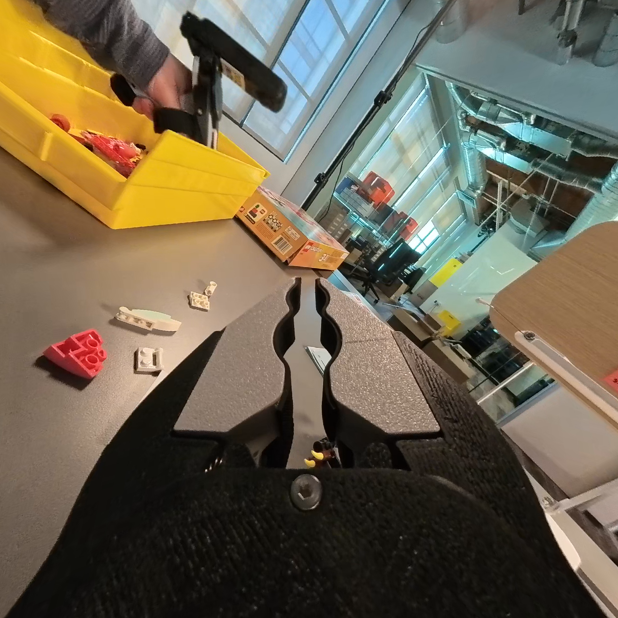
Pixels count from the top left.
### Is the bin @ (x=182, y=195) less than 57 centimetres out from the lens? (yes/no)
Yes.

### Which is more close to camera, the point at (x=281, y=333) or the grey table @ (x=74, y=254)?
The point at (x=281, y=333), by the look of it.

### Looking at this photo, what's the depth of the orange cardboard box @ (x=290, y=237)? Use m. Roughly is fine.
Roughly 0.46 metres.

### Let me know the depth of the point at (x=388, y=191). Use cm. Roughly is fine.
Roughly 409 centimetres.

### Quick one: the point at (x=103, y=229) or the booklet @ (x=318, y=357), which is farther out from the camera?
The booklet @ (x=318, y=357) is more distant.

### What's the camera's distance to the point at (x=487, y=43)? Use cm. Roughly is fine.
Roughly 249 centimetres.

